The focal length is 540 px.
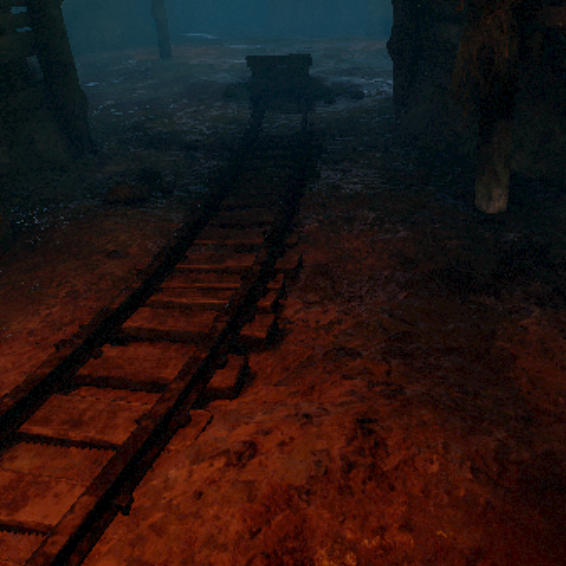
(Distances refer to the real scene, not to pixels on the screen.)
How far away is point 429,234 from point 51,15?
4.82 meters

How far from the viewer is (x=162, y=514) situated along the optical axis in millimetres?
2267

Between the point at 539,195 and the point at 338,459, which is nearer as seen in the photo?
the point at 338,459

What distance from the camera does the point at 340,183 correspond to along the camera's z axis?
5300mm

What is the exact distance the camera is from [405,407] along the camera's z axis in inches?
100

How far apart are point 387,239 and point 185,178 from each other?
2.92 meters

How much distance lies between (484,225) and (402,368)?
79.2 inches

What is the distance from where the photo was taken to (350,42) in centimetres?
1976

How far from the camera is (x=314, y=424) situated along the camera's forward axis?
2.48m

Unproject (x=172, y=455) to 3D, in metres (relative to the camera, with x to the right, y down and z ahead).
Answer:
(-0.44, 0.70, 2.53)

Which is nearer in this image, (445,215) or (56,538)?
(56,538)

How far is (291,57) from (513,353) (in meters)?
7.92

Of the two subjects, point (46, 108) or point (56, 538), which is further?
point (46, 108)

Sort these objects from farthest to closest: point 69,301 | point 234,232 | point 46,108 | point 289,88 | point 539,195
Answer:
point 289,88 > point 46,108 > point 539,195 > point 234,232 > point 69,301

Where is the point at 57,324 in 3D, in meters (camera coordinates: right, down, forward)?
(-1.36, 0.22, 3.74)

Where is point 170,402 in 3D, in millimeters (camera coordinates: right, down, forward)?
(-479, 512, 2679)

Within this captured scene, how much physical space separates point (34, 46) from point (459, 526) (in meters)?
6.27

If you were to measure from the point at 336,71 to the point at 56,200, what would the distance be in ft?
28.9

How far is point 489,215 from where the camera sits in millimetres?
4662

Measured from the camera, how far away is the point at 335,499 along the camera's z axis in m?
2.15

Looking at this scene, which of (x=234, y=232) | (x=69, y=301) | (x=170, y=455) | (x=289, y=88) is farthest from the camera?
(x=289, y=88)

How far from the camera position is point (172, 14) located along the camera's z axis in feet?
86.6

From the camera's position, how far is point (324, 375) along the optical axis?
2.97m
